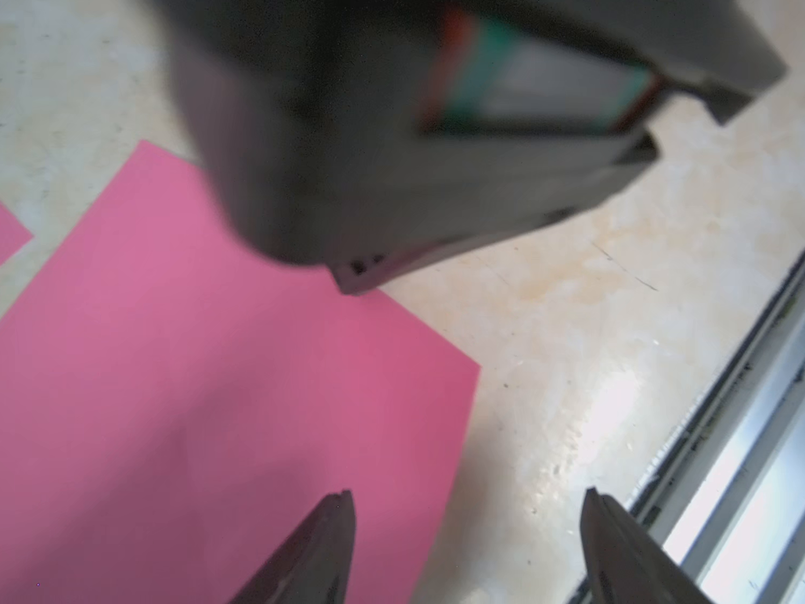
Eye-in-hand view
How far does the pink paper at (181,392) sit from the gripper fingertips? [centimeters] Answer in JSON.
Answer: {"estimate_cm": 11.2}
